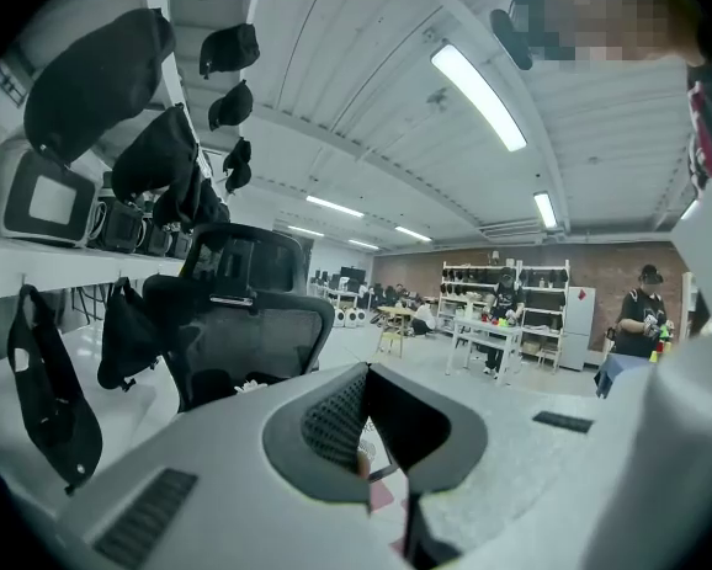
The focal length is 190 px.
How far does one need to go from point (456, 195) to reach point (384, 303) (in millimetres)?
3150

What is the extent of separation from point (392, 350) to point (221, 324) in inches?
115.72

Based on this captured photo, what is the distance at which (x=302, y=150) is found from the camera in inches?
90.86

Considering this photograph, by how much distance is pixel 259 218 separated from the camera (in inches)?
156.35

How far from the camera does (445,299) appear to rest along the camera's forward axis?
4.405 meters

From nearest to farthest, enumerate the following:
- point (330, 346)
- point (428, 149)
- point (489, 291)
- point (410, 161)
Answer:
point (428, 149)
point (410, 161)
point (330, 346)
point (489, 291)

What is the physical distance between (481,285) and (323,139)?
410.7 cm

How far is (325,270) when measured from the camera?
4.947 meters

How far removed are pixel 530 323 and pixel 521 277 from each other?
930 mm

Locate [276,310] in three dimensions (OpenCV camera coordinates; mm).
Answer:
(-193, 64, 433)

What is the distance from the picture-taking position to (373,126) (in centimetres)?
171.3

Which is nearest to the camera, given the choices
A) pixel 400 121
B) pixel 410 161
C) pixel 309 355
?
pixel 309 355

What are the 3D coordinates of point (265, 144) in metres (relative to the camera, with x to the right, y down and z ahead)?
(-1.375, -2.067, 2.192)

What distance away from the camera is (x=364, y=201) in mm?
3699

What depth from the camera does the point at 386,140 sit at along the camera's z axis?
6.320 ft

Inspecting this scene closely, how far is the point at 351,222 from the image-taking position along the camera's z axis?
4.544 metres

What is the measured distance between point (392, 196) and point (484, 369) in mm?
3359

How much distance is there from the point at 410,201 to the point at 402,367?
9.677 ft

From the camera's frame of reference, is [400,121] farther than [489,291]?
No

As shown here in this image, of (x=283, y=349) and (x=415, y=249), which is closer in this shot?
(x=283, y=349)

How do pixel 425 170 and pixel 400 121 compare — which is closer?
pixel 400 121

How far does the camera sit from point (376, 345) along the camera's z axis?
314.9cm

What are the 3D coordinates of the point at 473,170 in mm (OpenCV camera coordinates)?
(1642, -1594, 2045)
